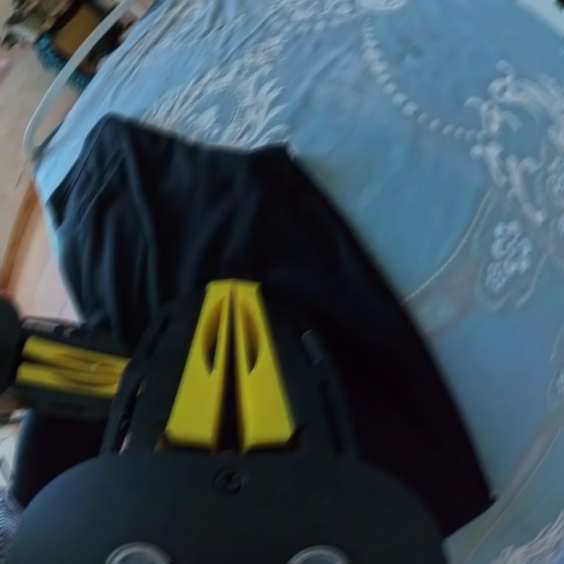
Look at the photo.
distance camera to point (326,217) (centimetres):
20
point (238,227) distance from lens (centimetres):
22
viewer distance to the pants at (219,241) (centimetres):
22
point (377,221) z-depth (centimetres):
20
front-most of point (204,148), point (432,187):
point (432,187)
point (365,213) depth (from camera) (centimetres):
20
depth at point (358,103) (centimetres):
21
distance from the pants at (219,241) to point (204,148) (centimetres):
12
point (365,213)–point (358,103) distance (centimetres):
12
